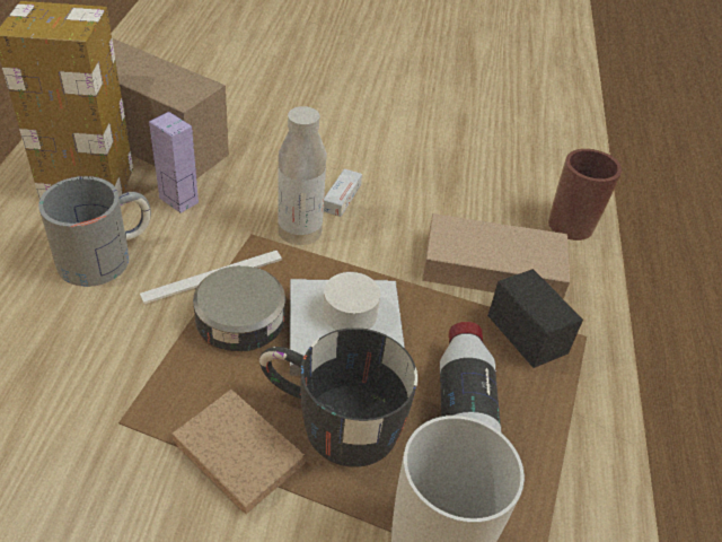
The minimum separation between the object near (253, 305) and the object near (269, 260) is 1.5 centimeters.
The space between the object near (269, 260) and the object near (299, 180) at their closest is 2.1 centimeters.
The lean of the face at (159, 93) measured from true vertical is 89 deg.
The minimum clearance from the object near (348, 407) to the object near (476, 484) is 3.7 centimeters.
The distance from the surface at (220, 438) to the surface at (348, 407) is 11.3 centimeters.
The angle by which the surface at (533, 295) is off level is 0 deg.
